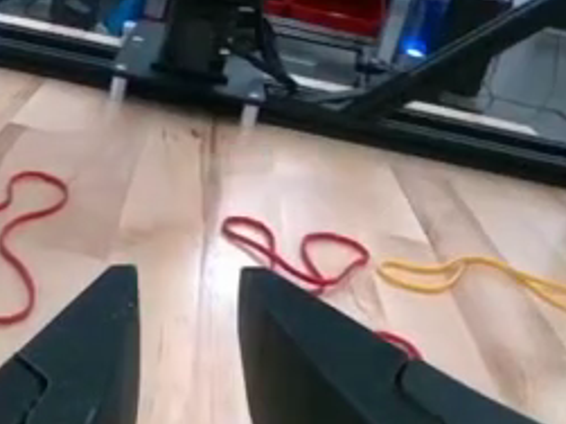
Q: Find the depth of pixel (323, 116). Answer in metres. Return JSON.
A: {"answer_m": 0.609}
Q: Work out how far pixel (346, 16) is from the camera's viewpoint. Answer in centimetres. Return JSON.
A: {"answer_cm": 403.4}
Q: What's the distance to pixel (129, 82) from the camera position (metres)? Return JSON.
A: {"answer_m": 0.573}
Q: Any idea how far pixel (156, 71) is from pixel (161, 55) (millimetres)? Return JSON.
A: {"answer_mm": 18}
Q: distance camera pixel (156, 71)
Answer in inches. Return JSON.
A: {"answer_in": 22.8}
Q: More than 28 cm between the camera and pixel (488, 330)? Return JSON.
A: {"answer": true}
